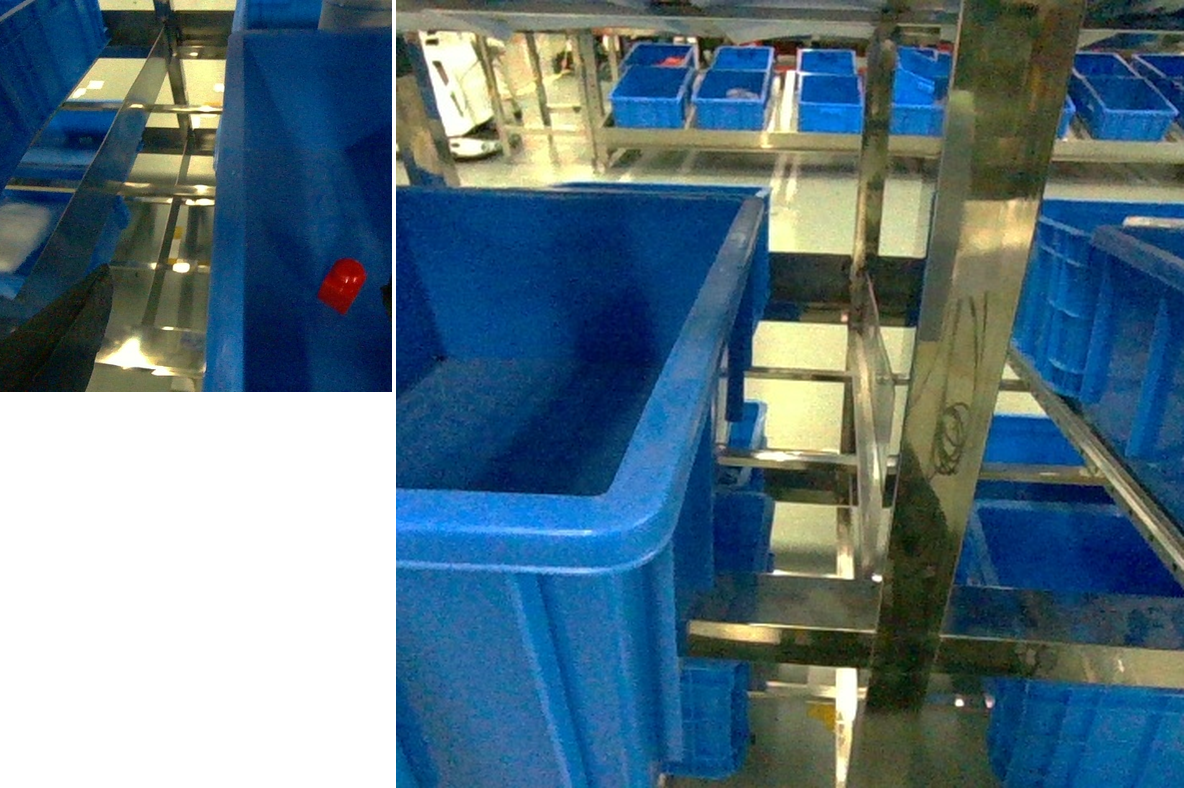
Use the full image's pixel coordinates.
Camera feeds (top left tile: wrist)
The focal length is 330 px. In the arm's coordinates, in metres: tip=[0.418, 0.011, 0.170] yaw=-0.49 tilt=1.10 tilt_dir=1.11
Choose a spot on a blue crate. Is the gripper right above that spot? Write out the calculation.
Blue crate: pixel (295, 205)
Spot straight below the gripper: (245, 327)
Error right in the image ≈ 0.071 m
Error up in the image ≈ 0.191 m
Image right, in the arm's axes = (cos(yaw), sin(yaw)) = (cos(-0.49), sin(-0.49)) = (0.882, -0.471)
Image up, in the arm's axes = (-sin(yaw), cos(yaw)) = (0.471, 0.882)
Move = error right × image right + error up × image up = 0.071 × (0.882, -0.471) + 0.191 × (0.471, 0.882) = (0.153, 0.135) m
Target = tip + move = (0.418, 0.011) + (0.153, 0.135) = (0.571, 0.146) m
Length of the move = √(0.153² + 0.135²) = 0.204 m
Lined up (within 0.02 m)? 0.204 ≥ 0.02, so no
